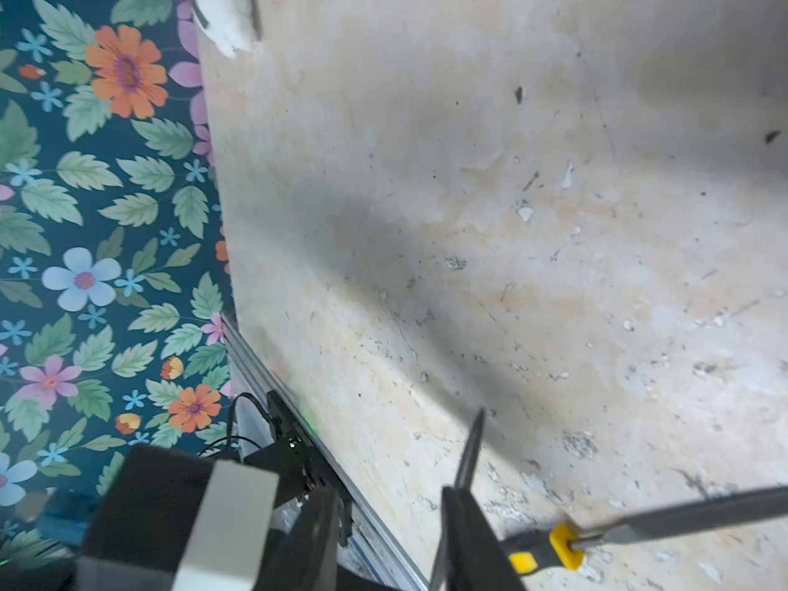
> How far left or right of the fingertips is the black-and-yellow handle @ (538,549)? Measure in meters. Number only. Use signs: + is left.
-0.079
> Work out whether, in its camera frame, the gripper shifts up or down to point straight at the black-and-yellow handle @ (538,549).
down
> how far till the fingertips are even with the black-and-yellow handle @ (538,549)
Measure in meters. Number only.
0.068
